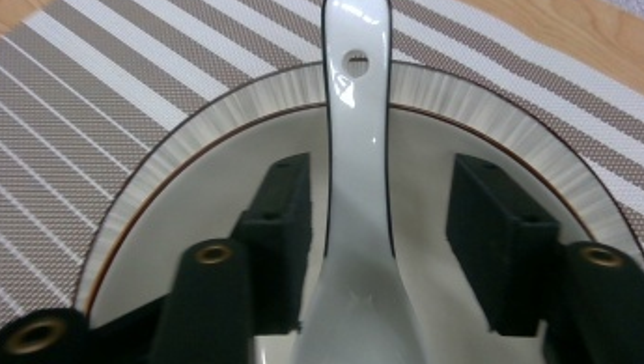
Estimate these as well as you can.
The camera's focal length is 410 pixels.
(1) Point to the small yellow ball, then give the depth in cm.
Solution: I can't find the small yellow ball in this picture.
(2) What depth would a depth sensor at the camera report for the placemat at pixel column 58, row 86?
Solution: 20.0 centimeters
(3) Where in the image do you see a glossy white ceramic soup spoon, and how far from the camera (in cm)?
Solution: column 357, row 178, 9.7 centimeters
